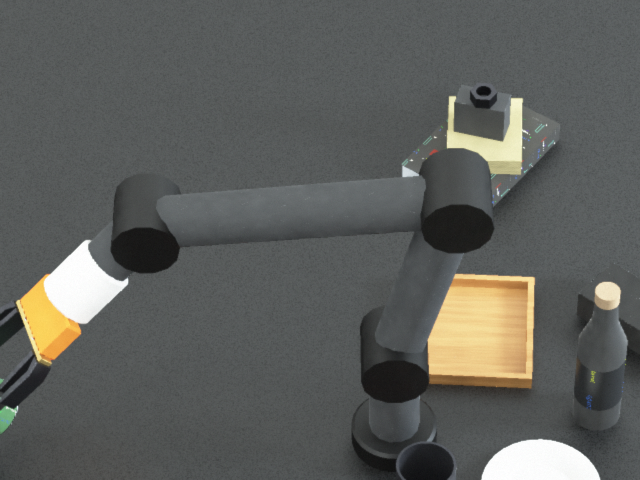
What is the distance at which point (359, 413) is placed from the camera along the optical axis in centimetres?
308.4

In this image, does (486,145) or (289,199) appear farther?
(486,145)

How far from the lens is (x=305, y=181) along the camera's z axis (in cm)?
340.9

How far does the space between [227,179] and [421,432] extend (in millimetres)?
542

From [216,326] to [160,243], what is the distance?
0.36 meters

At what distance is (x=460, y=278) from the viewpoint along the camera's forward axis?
10.681ft

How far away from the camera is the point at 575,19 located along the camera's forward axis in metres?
3.62

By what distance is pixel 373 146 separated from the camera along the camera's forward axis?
3.45 m

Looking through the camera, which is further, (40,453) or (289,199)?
(40,453)

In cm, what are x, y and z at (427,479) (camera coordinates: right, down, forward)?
(13.3, 29.5, 303.7)

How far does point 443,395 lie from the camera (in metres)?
3.15

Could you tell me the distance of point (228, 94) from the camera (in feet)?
11.58

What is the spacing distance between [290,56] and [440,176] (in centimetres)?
86.8

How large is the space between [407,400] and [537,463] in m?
0.21

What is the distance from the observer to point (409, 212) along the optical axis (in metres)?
2.77

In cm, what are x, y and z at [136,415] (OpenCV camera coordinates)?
(-23.3, 22.3, 313.4)

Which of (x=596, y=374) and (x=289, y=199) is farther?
(x=596, y=374)
